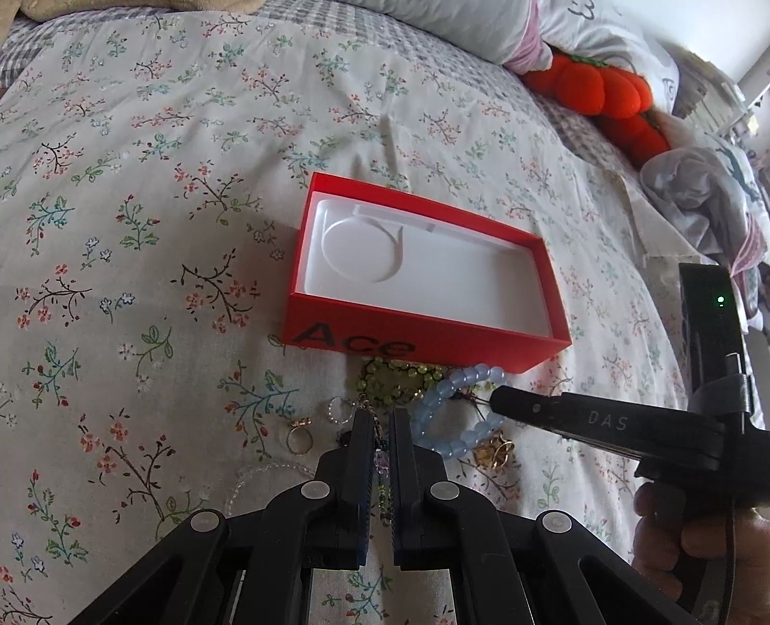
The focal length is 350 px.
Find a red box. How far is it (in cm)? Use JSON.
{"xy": [424, 336], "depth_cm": 19.8}
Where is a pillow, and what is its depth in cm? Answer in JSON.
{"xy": [433, 24], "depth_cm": 52.2}
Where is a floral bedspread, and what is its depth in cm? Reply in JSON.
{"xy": [144, 192], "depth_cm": 20.6}
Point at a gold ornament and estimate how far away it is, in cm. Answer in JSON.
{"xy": [495, 449], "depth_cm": 22.3}
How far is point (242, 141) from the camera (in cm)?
26.6
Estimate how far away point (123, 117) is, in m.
0.224
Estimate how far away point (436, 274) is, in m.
0.229
